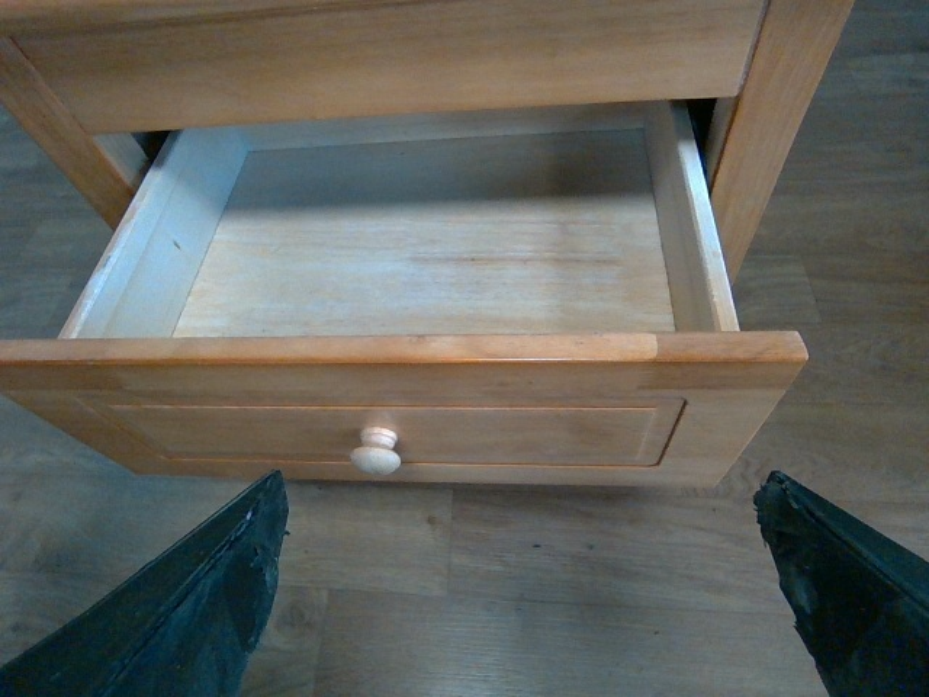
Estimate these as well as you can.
(1) Tell me whether the pulled-out light-oak drawer located at x=437, y=350 is left or right of the end effector. Format: JSON
Solution: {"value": "left"}
(2) remaining TCP advance to the pulled-out light-oak drawer located at x=437, y=350 in mm? Format: JSON
Solution: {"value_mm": 129}
